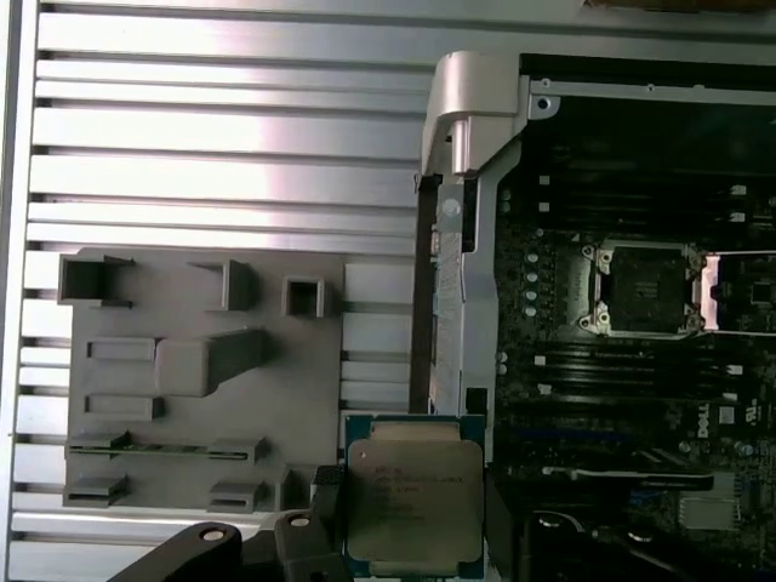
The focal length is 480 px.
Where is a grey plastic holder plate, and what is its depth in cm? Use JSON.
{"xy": [281, 403], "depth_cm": 38.5}
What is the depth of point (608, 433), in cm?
36.9
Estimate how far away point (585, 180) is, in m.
0.370
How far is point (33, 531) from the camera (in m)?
0.390
